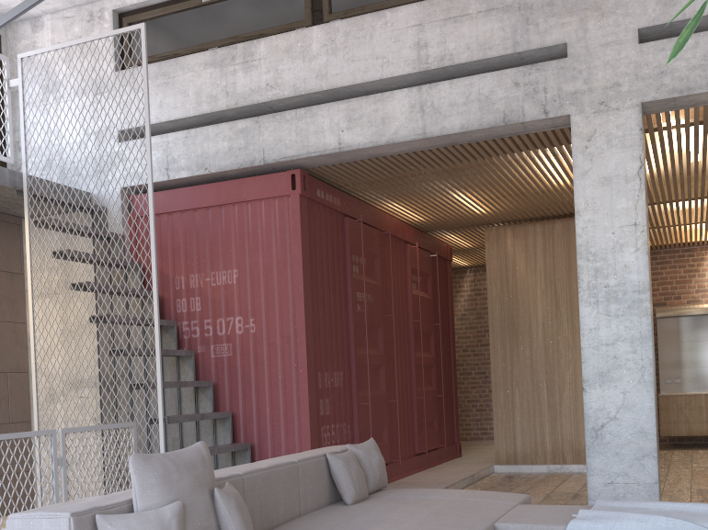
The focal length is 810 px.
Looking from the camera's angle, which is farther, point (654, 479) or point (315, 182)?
point (315, 182)

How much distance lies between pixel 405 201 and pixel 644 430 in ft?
13.8

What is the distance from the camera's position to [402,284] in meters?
9.88

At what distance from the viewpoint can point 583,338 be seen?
244 inches

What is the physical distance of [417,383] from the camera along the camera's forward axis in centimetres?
1005

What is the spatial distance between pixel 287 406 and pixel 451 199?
10.8ft

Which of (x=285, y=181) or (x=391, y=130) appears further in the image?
(x=285, y=181)

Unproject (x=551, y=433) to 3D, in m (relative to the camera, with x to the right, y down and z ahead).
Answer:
(2.50, 2.12, 9.98)

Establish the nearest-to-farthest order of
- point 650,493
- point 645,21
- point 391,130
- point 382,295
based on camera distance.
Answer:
point 650,493, point 645,21, point 391,130, point 382,295

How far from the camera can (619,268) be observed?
20.2 feet

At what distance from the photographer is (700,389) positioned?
41.3ft

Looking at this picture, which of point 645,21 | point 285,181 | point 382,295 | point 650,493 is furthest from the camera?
point 382,295

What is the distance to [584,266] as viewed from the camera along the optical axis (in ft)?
20.6

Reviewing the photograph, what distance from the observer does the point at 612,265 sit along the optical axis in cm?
618

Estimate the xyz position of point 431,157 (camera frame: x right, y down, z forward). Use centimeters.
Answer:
(71, -96, 751)

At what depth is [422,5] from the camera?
707cm

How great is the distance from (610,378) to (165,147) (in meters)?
4.65

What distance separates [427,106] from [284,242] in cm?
175

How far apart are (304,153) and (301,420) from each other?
2.37 meters

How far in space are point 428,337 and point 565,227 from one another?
2231 mm

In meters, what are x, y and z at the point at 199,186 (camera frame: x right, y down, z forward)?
(-1.47, -0.73, 7.89)

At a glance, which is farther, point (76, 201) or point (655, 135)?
point (76, 201)

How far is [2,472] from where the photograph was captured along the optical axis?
25.4 feet
